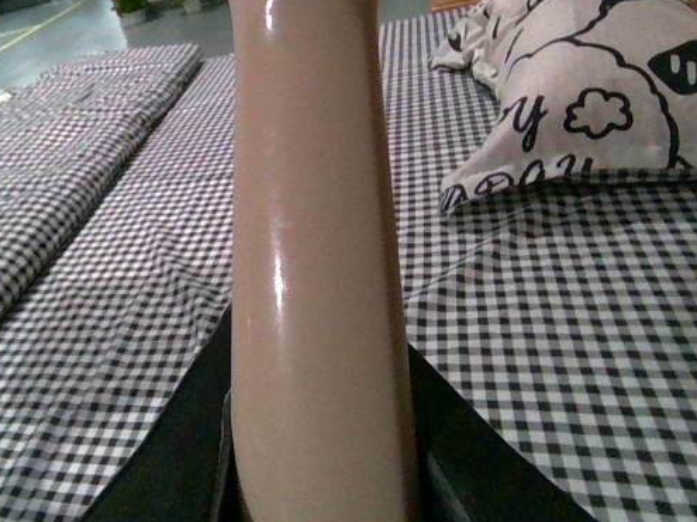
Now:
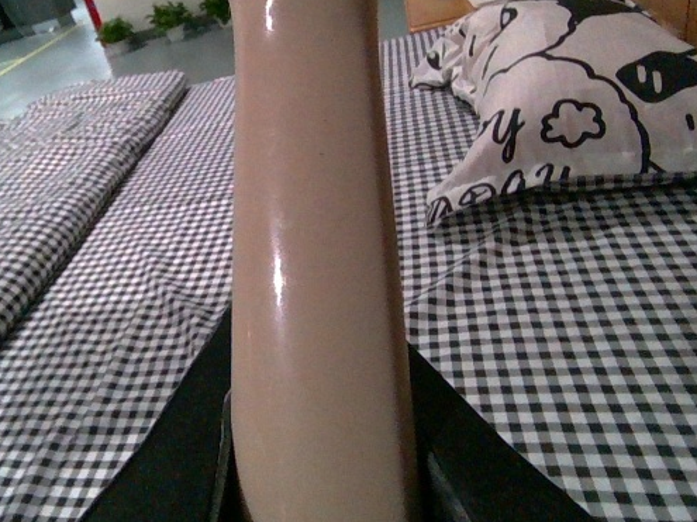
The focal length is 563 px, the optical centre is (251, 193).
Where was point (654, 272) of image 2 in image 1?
[674, 271]
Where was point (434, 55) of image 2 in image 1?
[455, 36]
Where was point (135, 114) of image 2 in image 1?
[148, 87]
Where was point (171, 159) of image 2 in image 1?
[182, 134]
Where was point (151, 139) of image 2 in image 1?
[163, 113]
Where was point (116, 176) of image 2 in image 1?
[126, 150]
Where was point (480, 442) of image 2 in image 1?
on the gripper
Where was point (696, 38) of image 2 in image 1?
out of view
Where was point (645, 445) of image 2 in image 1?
on the gripper
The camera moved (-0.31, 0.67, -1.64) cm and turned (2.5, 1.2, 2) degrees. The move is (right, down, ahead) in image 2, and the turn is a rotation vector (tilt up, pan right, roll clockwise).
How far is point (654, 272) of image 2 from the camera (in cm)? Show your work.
Same point in image 1: (674, 271)
Lens distortion: small
With the camera's turn undone = (674, 271) rotated by (-2.5, -1.2, -2) degrees = (661, 280)
Disparity in y = 280 - 272 = 8 px, too small to triangulate
Depth ≈ 60.8 cm
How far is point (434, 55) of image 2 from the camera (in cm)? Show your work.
Same point in image 1: (455, 36)
Lens distortion: small
With the camera's turn undone = (455, 36) rotated by (-2.5, -1.2, -2) degrees = (434, 57)
Disparity in y = 57 - 55 = 2 px, too small to triangulate
Depth ≈ 116.8 cm
